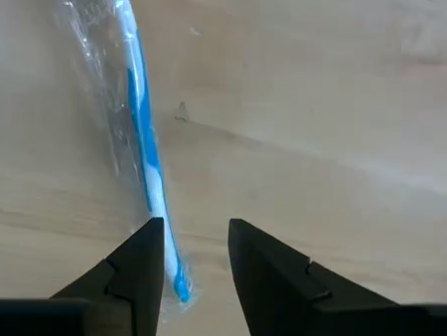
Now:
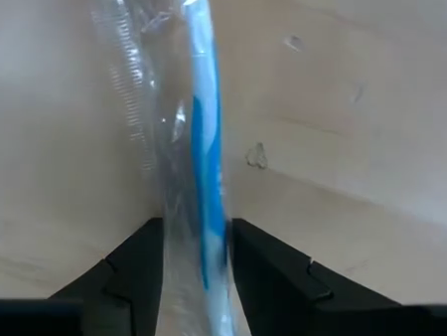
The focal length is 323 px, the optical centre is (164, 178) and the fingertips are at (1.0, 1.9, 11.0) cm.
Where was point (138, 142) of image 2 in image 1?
[91, 104]
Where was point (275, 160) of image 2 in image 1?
[195, 114]
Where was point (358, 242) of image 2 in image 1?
[255, 171]
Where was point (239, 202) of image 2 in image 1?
[172, 149]
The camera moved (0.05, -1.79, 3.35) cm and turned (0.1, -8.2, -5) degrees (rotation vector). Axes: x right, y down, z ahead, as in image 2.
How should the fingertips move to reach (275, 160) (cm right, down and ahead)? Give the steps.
Match in image 1: (195, 114)
Lens distortion: small
With the camera's turn undone = (195, 114) rotated by (-0.1, 8.2, 5) degrees = (248, 118)
Parallax in y = 118 - 160 = -42 px
Pixels from centre = 118 - 178 = -60 px
Depth = (focal length * move down - pixels from centre * move ahead) / parallax = (323 * (-1.79) - (-60) * 3.35) / (-42) = (-578.17 - (-201)) / (-42) = -377.17 / (-42) = 9.0 cm
Right of the camera = (x - centre x) * depth / focal length = (275 - 164) * 9.0 / 323 = 3.1 cm
Down from the camera = (y - centre y) * depth / focal length = (160 - 178) * 9.0 / 323 = -0.5 cm
From the fingertips = (right, down, depth) - fingertips = (3.1, -0.5, 9.0) - (1.0, 1.9, 11.0) = (2.1, -2.4, -2.0) cm
Would closing now pinch that exact spot? no
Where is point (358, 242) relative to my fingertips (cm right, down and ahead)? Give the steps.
Match in image 1: (255, 171)
Lens distortion: small
With the camera's turn undone = (255, 171) rotated by (-0.1, 8.2, 5) degrees = (308, 182)
Parallax in y = 182 - 242 = -60 px
Pixels from centre = 182 - 178 = 4 px
Depth = (focal length * move down - pixels from centre * move ahead) / parallax = (323 * (-1.79) - 4 * 3.35) / (-60) = (-578.17 - 13.4) / (-60) = -591.57 / (-60) = 9.9 cm
Right of the camera = (x - centre x) * depth / focal length = (358 - 164) * 9.9 / 323 = 5.9 cm
Down from the camera = (y - centre y) * depth / focal length = (242 - 178) * 9.9 / 323 = 2.0 cm
From the fingertips = (right, down, depth) - fingertips = (5.9, 2.0, 9.9) - (1.0, 1.9, 11.0) = (4.9, 0.1, -1.1) cm
Would closing now pinch that exact spot? maybe
